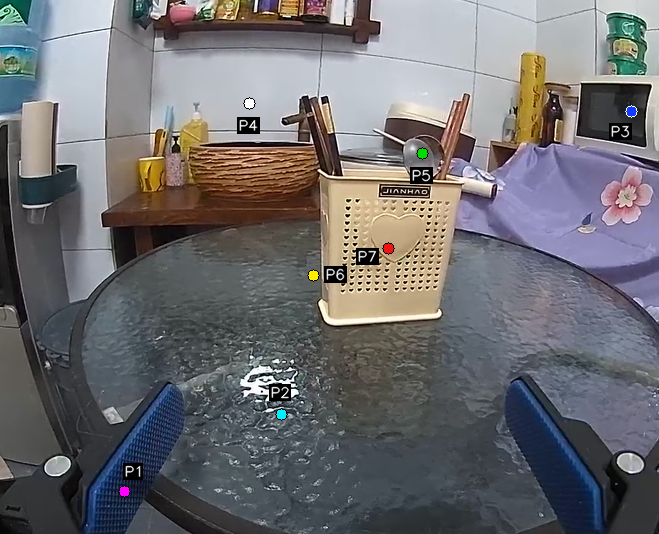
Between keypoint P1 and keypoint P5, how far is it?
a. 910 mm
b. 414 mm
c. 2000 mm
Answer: b
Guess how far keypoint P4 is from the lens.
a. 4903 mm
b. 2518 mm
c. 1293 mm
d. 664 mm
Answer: c
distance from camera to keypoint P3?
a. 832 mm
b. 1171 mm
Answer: a
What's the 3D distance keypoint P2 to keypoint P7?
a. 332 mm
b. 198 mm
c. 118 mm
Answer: b
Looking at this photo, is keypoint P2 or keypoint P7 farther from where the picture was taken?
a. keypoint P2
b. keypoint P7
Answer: b
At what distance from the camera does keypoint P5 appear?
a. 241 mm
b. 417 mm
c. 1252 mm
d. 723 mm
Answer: b
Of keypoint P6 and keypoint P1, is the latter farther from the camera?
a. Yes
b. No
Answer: b
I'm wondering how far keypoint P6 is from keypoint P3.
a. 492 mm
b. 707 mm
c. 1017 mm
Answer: c
